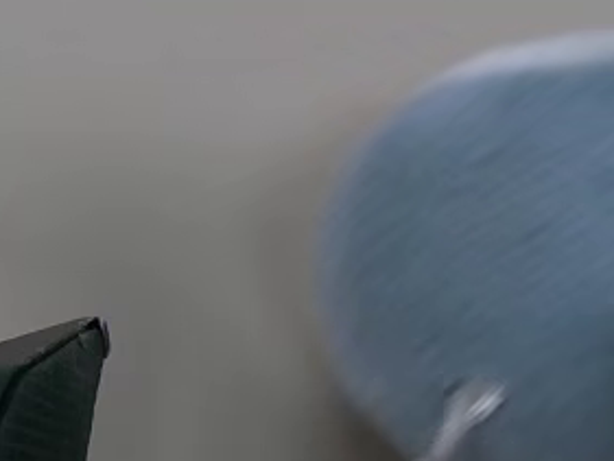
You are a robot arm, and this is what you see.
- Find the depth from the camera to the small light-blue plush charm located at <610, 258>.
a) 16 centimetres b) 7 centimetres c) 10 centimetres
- c
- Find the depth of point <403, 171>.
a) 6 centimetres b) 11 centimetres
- b
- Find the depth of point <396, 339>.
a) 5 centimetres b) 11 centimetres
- b
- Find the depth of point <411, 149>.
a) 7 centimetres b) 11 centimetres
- b
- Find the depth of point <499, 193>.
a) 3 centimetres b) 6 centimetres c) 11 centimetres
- c
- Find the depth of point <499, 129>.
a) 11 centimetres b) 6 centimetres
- a
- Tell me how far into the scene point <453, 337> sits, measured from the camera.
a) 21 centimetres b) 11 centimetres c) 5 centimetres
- b
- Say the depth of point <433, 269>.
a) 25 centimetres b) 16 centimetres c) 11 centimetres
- c
